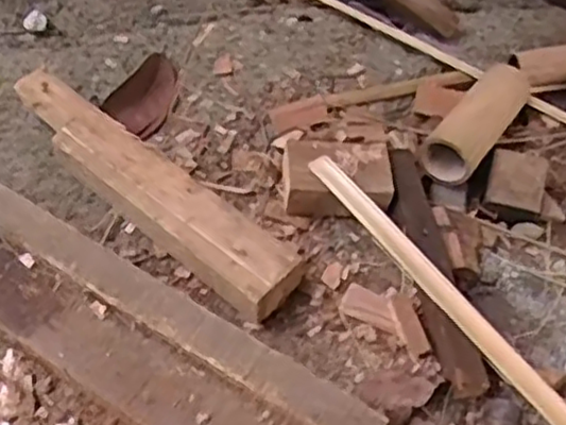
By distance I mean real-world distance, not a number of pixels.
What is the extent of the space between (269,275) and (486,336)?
0.185 meters

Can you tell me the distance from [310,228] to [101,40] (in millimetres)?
337

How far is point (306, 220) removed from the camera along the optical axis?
690mm

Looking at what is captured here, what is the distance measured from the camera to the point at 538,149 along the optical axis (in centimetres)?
77.2

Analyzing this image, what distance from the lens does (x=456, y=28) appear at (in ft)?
2.664

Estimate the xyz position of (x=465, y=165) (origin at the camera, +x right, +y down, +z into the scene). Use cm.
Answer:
(17.0, -4.4, 68.6)

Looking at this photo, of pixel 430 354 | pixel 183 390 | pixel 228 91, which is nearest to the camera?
pixel 183 390

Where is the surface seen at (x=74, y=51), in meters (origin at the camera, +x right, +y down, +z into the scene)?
(-0.232, -0.179, 0.824)

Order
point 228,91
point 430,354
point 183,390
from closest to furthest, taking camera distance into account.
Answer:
point 183,390, point 430,354, point 228,91

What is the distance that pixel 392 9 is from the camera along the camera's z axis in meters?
0.839

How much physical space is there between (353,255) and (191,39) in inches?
12.67

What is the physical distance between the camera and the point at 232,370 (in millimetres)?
557

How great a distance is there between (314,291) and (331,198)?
3.34 inches

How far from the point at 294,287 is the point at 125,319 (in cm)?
14.6

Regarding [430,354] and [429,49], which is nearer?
[430,354]

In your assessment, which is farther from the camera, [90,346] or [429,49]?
[429,49]

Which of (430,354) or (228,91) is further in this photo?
(228,91)

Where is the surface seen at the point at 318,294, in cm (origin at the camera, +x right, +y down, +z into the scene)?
(3.1, 7.3, 65.6)

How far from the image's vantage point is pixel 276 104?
76.5 centimetres

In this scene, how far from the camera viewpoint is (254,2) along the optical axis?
881 mm

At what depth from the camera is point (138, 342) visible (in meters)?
0.583

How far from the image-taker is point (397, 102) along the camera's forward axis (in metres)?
0.778

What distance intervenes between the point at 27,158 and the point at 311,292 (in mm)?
318
